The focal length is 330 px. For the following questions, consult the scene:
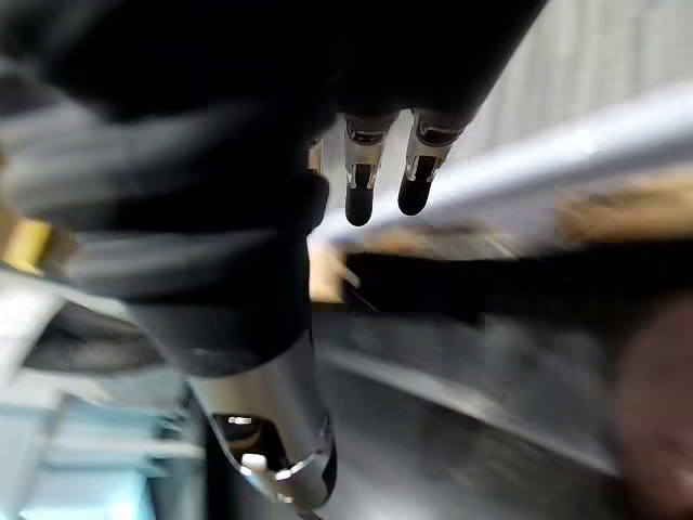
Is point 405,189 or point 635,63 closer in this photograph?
point 405,189

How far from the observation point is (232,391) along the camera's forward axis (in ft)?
0.26

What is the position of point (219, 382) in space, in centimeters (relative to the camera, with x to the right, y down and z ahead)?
(-2.8, 2.6, 7.8)

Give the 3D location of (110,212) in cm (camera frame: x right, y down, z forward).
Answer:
(-3.7, -1.0, 5.4)

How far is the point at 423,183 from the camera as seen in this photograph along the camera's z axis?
0.13m

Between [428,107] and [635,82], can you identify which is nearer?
[428,107]

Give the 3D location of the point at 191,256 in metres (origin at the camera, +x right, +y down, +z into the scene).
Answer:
(-0.026, -0.003, 0.058)

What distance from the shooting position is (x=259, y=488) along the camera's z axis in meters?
0.10

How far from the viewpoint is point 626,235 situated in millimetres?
138

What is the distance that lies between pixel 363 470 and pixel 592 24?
845mm

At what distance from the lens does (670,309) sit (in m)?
0.18

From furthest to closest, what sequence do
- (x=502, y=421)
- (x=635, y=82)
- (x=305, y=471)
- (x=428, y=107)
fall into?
(x=635, y=82) → (x=502, y=421) → (x=305, y=471) → (x=428, y=107)

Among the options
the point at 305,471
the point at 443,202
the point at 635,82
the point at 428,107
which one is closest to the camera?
the point at 428,107

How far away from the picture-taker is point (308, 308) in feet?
0.28

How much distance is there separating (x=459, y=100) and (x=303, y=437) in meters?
0.10

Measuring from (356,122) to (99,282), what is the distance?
7.3cm

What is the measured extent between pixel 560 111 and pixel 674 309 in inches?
22.92

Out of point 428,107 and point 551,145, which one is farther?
point 551,145

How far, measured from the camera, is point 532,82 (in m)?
0.68

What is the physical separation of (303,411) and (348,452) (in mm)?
198

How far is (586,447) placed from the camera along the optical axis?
0.18 meters

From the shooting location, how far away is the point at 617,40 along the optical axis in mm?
558

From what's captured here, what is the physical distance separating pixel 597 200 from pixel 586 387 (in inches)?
5.07
